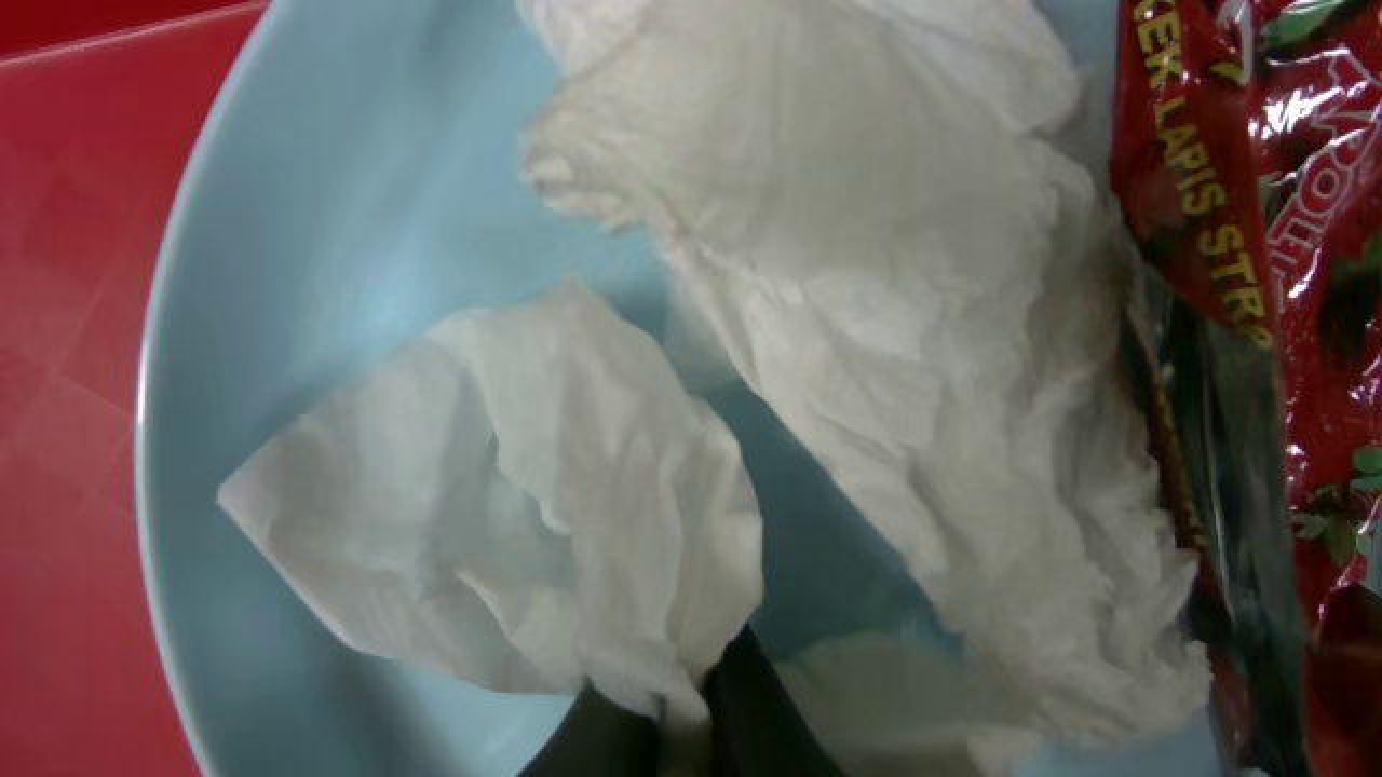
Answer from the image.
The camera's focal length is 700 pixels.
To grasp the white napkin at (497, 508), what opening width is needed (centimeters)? 5.8 cm or so.
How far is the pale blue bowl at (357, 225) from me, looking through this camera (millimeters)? Looks like 89 mm.
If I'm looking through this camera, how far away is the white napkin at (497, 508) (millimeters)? 90 mm, roughly.
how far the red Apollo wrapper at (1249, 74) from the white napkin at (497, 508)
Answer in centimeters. 10.1 cm or so.
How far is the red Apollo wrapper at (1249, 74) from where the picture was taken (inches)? The camera is 3.0 in from the red Apollo wrapper at (1249, 74).
